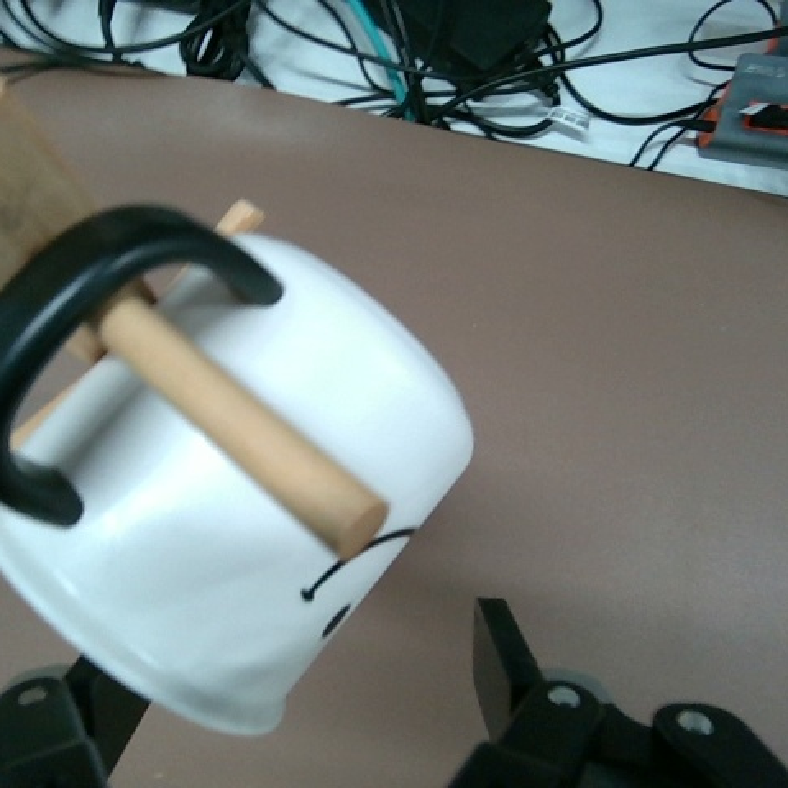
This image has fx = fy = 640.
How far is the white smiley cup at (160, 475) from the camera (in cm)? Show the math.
Physical size: about 8.8 cm
Edges: (51, 625), (319, 260)
Size in the image = sqrt((319 - 51)^2 + (625 - 260)^2) = 453 px
Distance = focal length * physical size / size in the image = 640 * 8.8 / 453 = 12.4 cm
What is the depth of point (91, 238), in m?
0.099
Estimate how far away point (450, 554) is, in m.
0.407
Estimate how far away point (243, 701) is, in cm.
13.0
